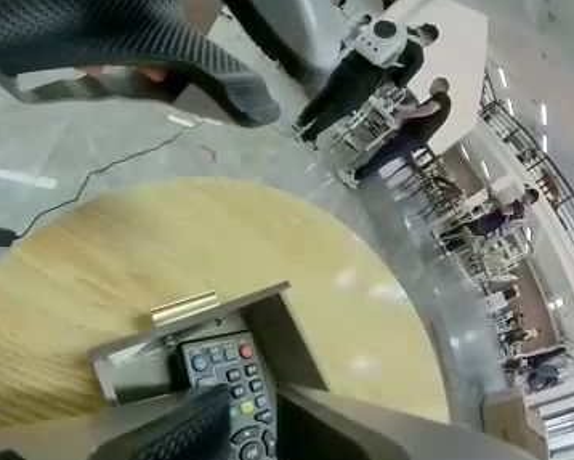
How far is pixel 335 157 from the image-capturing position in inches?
111.18

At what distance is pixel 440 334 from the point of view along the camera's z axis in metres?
1.823

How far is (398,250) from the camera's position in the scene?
93.55 inches

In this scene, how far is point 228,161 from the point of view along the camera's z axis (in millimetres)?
1666

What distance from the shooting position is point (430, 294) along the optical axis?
6.872ft
